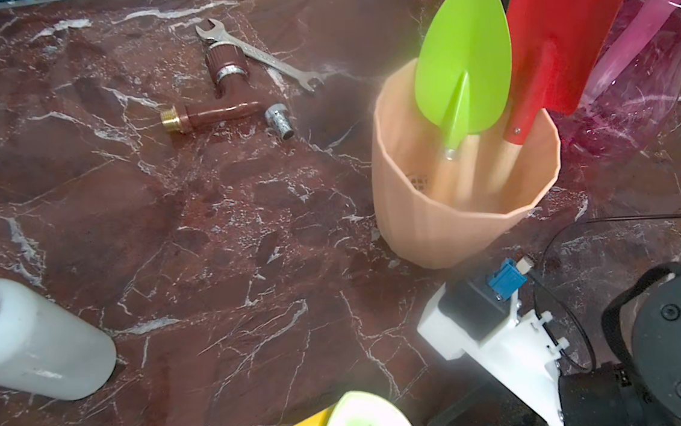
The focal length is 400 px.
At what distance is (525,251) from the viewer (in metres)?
0.379

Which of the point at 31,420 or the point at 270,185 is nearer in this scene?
the point at 31,420

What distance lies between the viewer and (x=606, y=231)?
0.394 m

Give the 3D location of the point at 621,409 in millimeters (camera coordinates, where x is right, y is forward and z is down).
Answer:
(146, 187, 96)

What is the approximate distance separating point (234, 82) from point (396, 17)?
23.1 cm

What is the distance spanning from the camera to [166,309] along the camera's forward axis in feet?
1.112

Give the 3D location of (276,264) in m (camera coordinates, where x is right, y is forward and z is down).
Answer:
(-0.053, 0.360, 0.043)

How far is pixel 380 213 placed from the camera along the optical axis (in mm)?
334

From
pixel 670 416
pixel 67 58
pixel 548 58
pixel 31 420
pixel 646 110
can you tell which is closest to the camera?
pixel 670 416

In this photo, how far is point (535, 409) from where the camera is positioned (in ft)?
0.654

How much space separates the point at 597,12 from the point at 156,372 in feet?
1.253

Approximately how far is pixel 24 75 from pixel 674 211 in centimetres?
68.3

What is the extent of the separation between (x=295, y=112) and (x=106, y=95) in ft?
0.590

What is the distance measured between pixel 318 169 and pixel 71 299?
8.82 inches

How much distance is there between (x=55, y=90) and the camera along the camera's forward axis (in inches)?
17.07

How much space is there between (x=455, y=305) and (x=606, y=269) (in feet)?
0.870

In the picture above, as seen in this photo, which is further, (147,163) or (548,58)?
(147,163)

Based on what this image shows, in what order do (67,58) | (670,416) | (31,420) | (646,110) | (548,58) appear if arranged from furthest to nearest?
1. (67,58)
2. (646,110)
3. (31,420)
4. (548,58)
5. (670,416)

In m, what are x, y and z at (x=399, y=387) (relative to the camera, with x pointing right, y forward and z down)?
(0.049, 0.315, 0.133)

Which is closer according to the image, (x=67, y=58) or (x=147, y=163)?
(x=147, y=163)

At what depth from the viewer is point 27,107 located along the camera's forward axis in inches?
16.59

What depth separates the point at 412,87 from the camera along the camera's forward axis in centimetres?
33.0

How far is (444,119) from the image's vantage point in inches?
12.84
